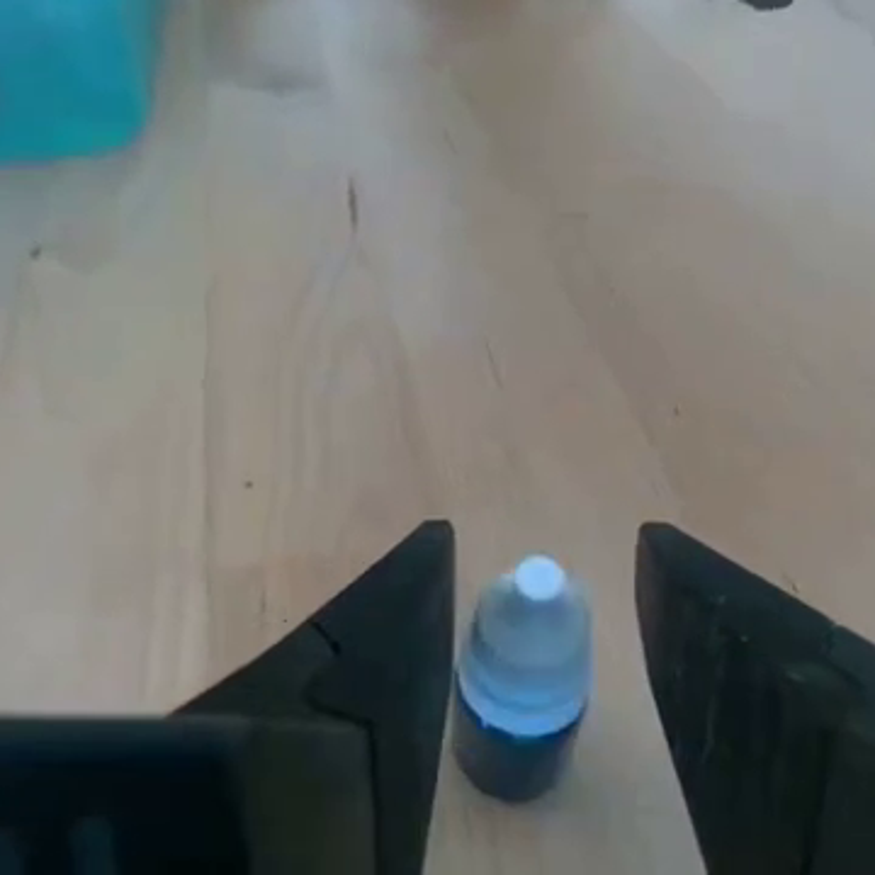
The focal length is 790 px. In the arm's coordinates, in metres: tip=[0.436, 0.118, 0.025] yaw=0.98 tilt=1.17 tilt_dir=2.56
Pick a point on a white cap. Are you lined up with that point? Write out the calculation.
White cap: at (538, 574)
Going straight down, the gripper lands at: (541, 693)
Offset right in the picture ~ -0.002 m
Offset up in the picture ~ -0.009 m, after correcting for the viewing angle (in raw pixels, the point is above the landing spot)
Picture right, in the arm's axes = (cos(yaw), sin(yaw)) = (cos(0.98), sin(0.98)) = (0.557, 0.830)
Picture up, in the arm's axes = (-sin(yaw), cos(yaw)) = (-0.830, 0.557)
Move = offset right * picture right + offset up * picture up = -0.002 * (0.557, 0.830) + (-0.009) * (-0.830, 0.557) = (0.006, -0.007) m
Target = tip + move = (0.436, 0.118) + (0.006, -0.007) = (0.442, 0.111) m
Distance to move = sqrt(0.006**2 + (-0.007)**2) = 0.009 m
Lined up (within 0.02 m)? 0.009 < 0.02, so yes
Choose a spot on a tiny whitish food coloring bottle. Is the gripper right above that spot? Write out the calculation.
Tiny whitish food coloring bottle: at (521, 676)
Going straight down, the gripper lands at: (541, 693)
Offset right in the picture ~ -0.005 m
Offset up in the picture ~ -0.016 m, after correcting for the viewing angle (in raw pixels, the point is above the landing spot)
Picture right, in the arm's axes = (cos(yaw), sin(yaw)) = (cos(0.98), sin(0.98)) = (0.557, 0.830)
Picture up, in the arm's axes = (-sin(yaw), cos(yaw)) = (-0.830, 0.557)
Move = offset right * picture right + offset up * picture up = -0.005 * (0.557, 0.830) + (-0.016) * (-0.830, 0.557) = (0.010, -0.013) m
Target = tip + move = (0.436, 0.118) + (0.010, -0.013) = (0.446, 0.105) m
Distance to move = sqrt(0.010**2 + (-0.013)**2) = 0.016 m
Lined up (within 0.02 m)? 0.016 < 0.02, so yes
